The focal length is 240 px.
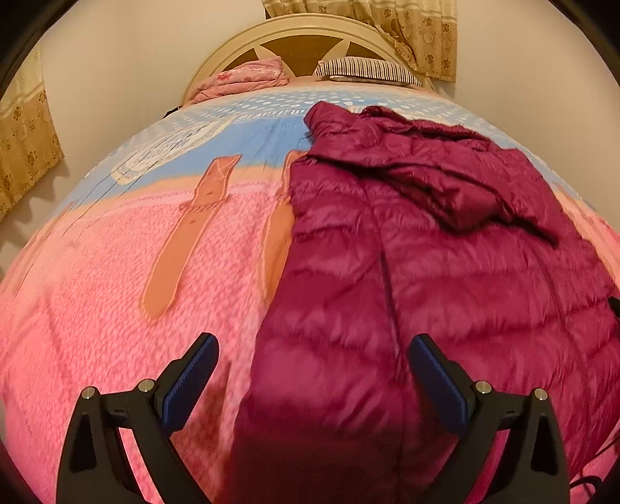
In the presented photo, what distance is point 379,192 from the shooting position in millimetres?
209

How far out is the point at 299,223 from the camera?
0.19 m

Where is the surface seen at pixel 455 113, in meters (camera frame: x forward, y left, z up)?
(0.605, -0.512, 0.550)

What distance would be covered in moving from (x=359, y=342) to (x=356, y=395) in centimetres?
3.0

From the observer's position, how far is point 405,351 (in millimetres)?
117

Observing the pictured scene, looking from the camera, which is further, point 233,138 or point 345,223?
point 233,138

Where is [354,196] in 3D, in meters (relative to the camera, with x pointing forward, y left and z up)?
(0.204, -0.038, 0.064)

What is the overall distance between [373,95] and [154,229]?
83.8 centimetres

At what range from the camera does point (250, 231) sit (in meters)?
0.21

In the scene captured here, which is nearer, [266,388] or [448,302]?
[266,388]

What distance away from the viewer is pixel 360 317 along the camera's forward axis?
133 millimetres

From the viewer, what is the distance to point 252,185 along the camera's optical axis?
0.862 ft

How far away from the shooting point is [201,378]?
3.34 inches

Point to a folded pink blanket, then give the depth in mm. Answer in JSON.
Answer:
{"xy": [243, 79], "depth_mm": 931}

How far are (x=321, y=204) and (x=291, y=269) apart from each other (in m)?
0.07

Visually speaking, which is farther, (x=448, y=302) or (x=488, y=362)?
(x=448, y=302)

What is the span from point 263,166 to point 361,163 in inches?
5.60

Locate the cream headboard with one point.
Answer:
(310,35)

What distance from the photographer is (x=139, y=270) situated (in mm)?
180

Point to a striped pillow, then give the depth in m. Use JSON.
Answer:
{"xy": [364, 71], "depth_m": 0.981}
